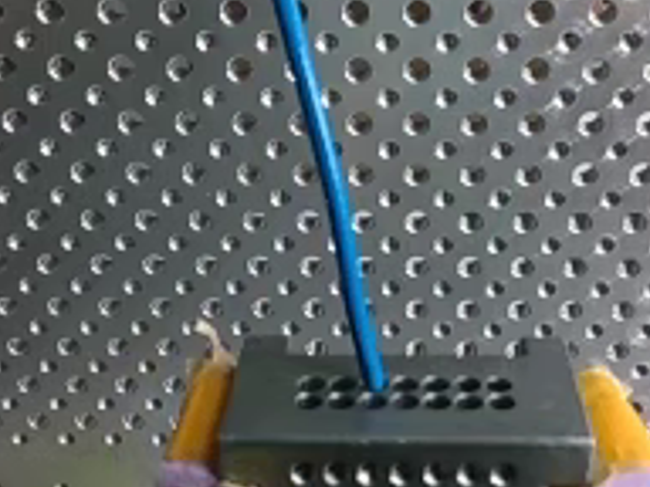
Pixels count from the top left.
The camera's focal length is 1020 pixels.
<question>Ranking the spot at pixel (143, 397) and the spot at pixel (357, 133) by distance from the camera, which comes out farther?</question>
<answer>The spot at pixel (143, 397).</answer>
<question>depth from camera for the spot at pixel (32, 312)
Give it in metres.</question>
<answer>0.401 metres.</answer>
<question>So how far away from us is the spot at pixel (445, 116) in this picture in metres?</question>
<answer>0.340 metres.</answer>
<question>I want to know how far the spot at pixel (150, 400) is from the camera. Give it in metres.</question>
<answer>0.422 metres.</answer>
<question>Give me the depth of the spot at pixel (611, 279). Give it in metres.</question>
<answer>0.369 metres.</answer>
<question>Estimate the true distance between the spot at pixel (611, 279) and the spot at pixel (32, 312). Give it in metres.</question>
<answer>0.220 metres.</answer>
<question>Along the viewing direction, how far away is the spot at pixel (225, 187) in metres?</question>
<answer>0.363 metres.</answer>
